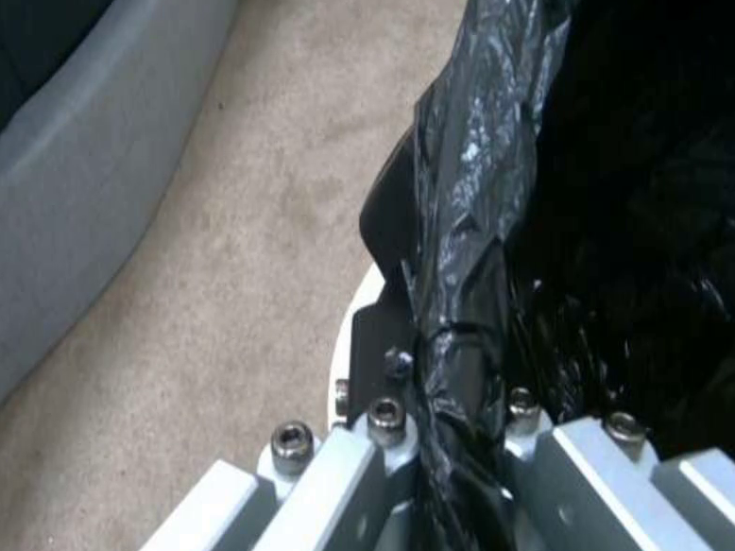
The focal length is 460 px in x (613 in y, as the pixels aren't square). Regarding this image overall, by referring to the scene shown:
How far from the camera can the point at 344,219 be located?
0.612 metres

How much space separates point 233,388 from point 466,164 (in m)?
0.440

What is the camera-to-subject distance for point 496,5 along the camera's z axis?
10.5 cm

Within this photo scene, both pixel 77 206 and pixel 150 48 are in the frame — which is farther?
pixel 150 48

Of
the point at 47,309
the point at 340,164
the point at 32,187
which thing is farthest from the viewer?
the point at 340,164

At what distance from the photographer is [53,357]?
51.1cm

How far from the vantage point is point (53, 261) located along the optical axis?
477 millimetres

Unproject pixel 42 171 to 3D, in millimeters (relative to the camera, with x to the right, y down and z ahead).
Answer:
(-317, -76, 435)

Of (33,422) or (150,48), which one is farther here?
(150,48)

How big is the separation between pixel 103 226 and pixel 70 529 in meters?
0.252

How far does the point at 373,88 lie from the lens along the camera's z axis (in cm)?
75.4

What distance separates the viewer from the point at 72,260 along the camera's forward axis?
49.8 cm

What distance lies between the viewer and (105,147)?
50.4cm

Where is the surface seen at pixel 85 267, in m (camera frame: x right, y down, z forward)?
(-0.327, -0.006, 0.517)

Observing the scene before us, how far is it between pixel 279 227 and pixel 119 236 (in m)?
0.196

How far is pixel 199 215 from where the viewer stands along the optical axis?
61.8 centimetres

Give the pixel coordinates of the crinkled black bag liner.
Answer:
(473, 243)

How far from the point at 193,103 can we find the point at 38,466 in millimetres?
429
